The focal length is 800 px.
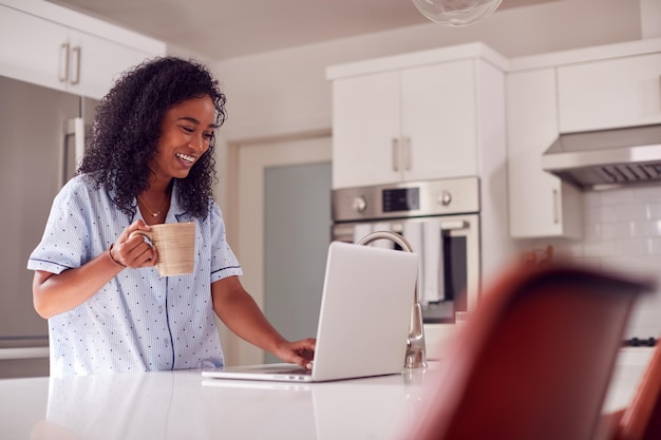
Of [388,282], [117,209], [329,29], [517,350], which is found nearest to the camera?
[517,350]

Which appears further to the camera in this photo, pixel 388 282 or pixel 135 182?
pixel 135 182

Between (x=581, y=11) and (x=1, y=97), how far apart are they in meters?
2.78

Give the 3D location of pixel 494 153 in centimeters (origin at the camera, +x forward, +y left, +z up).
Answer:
(381, -78, 32)

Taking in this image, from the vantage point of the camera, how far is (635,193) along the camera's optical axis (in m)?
3.85

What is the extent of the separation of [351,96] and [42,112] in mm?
1584

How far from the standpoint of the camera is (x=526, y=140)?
3.87 meters

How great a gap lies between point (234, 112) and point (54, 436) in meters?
4.37

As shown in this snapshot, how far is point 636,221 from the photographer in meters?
3.84

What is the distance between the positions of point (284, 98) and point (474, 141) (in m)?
1.50

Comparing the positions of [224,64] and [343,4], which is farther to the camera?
[224,64]

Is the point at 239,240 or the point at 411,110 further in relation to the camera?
the point at 239,240

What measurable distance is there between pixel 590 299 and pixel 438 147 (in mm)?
3545

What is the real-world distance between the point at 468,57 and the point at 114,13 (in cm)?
189

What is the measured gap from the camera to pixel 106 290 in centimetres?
175

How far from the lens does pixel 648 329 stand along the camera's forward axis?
3.72m

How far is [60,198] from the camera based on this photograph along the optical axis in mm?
1732

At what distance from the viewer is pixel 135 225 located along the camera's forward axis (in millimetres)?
1490

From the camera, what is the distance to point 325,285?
1287 millimetres

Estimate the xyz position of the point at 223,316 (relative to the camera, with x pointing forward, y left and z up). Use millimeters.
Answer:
(1941, 259, -232)

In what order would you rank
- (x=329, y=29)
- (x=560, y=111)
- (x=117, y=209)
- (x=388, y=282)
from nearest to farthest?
(x=388, y=282) → (x=117, y=209) → (x=560, y=111) → (x=329, y=29)

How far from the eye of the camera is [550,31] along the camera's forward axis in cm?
412

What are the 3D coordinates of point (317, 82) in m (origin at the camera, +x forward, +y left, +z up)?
(4.71, 0.08, 0.81)
